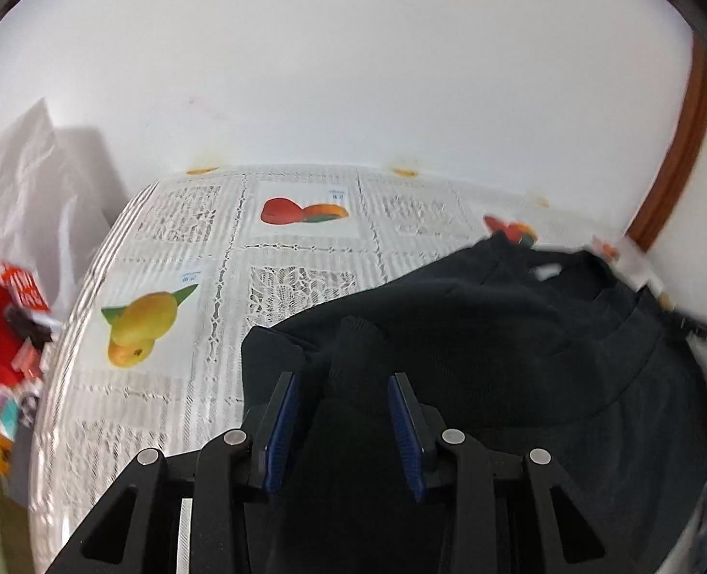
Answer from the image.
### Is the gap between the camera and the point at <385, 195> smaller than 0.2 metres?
no

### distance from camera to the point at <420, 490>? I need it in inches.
2.5 inches

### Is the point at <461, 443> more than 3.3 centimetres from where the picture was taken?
yes

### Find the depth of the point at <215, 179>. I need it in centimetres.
29.4 centimetres

